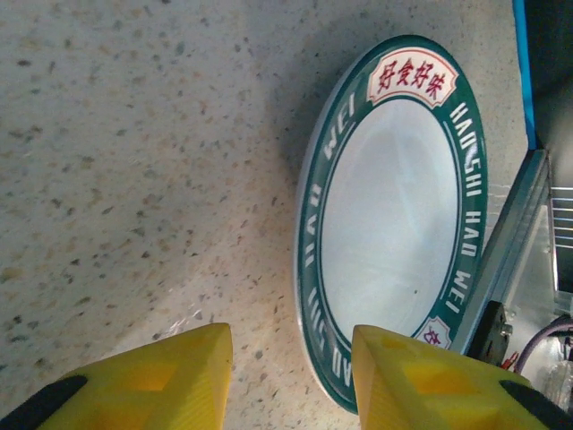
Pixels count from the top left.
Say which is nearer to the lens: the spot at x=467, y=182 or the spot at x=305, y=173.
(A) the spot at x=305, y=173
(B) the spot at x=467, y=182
(A)
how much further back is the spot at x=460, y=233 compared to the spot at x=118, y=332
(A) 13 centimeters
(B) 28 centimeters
(A)
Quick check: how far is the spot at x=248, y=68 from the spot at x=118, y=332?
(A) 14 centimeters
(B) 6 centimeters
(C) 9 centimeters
(C)
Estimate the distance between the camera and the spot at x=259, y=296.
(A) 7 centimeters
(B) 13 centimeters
(B)
